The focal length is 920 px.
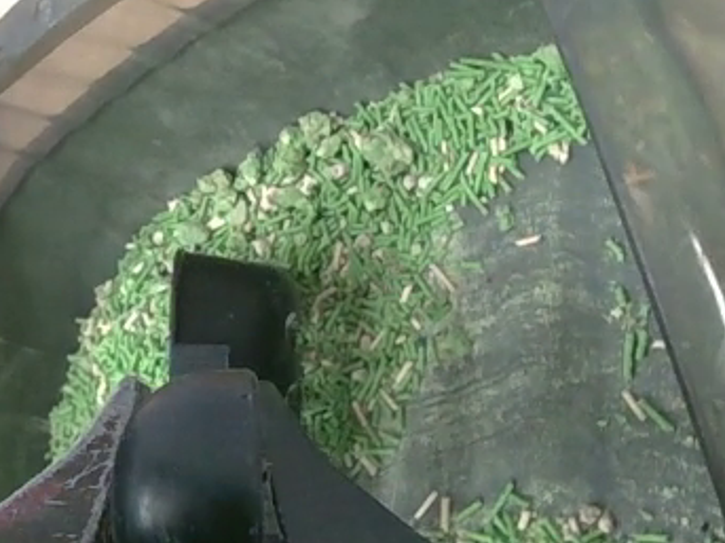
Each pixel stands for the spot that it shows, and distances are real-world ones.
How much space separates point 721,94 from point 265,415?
67mm

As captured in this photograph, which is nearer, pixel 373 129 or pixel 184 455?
pixel 184 455

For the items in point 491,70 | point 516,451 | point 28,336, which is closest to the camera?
point 516,451

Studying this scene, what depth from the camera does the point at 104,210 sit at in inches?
10.54

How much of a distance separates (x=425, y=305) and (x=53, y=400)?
123mm

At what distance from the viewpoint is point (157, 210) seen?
27.9 cm

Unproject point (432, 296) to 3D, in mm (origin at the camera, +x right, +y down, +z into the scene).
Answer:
(16, 6, 223)

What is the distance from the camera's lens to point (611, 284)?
0.199 metres

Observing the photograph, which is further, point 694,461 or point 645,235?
point 694,461

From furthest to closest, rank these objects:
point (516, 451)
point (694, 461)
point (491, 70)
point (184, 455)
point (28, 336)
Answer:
1. point (28, 336)
2. point (491, 70)
3. point (516, 451)
4. point (694, 461)
5. point (184, 455)

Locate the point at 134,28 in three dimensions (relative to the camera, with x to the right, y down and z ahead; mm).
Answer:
(-48, -50, 185)

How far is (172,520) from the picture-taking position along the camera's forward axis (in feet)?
0.296

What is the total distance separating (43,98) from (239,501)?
0.465ft

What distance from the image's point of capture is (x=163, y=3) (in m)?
0.169

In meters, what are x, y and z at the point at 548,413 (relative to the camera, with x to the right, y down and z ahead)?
(0.038, 0.029, 0.197)

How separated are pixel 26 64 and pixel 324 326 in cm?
10.0

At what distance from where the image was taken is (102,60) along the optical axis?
0.199m

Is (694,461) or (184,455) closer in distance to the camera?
(184,455)

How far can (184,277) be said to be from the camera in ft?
0.616

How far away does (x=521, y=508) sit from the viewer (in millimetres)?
196

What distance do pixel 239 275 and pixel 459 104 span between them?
7.6 centimetres

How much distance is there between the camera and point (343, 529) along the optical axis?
0.283 ft

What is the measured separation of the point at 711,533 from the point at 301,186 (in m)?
0.133
